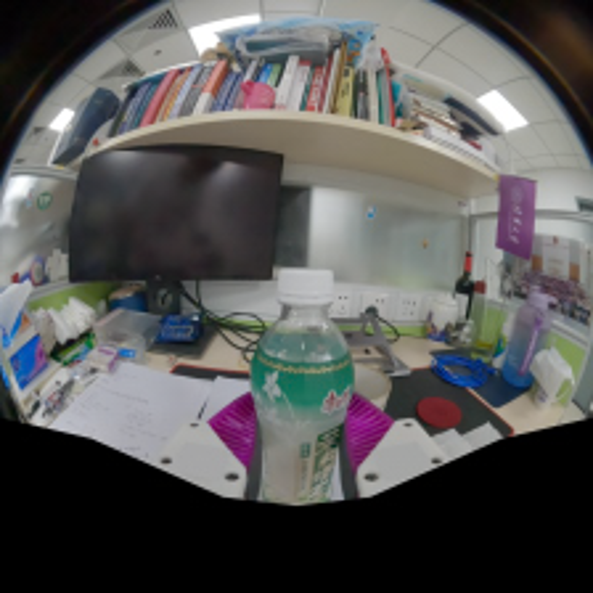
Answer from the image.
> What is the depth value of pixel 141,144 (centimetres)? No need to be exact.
Its depth is about 34 centimetres.
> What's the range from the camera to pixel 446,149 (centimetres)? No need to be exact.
Pixel 446,149 sits about 33 centimetres away.
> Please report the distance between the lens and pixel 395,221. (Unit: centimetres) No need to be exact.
It's 61 centimetres away.
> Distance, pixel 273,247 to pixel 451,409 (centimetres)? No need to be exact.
approx 51 centimetres
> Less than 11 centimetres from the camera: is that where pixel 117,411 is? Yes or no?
no
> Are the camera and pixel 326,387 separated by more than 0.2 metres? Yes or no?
no
